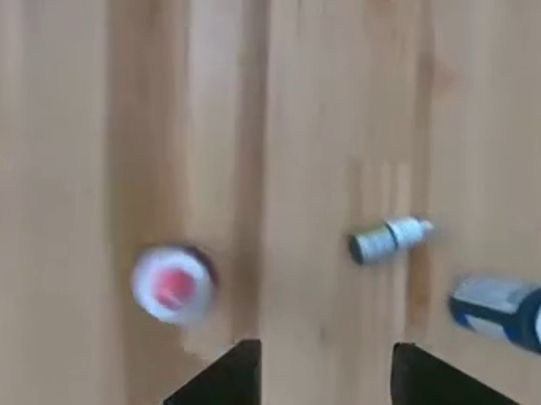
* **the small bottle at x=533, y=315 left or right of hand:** Right.
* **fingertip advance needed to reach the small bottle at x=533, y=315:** 12.6 cm.
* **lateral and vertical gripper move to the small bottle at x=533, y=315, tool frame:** 10.5 cm right / 4.3 cm down.
